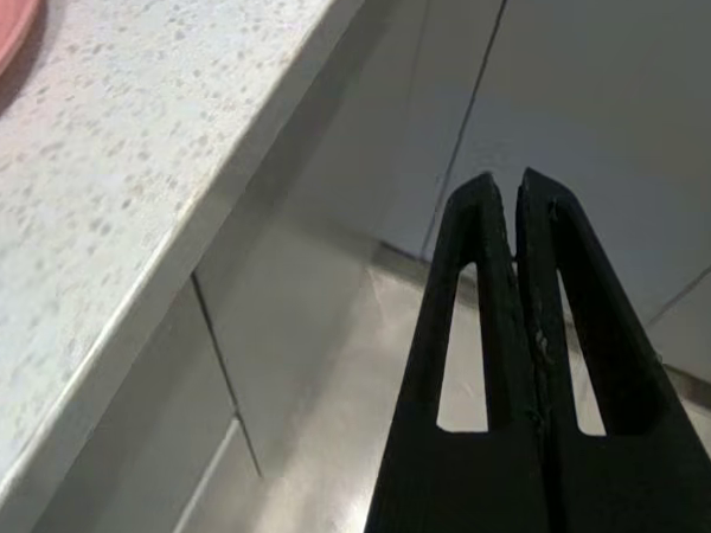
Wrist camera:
What's the 3D distance the spot at (x=576, y=107) to the spot at (x=14, y=464)? [mm] A rough figure will do. Number only.
565

Pick the nearer of the spot at (x=164, y=390) and the spot at (x=262, y=102).
spot at (x=262, y=102)

As seen in the photo, which lies farther from the camera: the spot at (x=533, y=110) or the spot at (x=127, y=231)?
spot at (x=533, y=110)

In this picture, how far from the camera is the spot at (x=30, y=422)? [mm] A rough figure will do. Number only.
272

How far away does the spot at (x=576, y=107) sit from the point where this was shot? [mm] A rough figure will do. Number only.
687

The spot at (x=14, y=464) is how far from the camera? [mm] A rough figure will do. Number only.
266

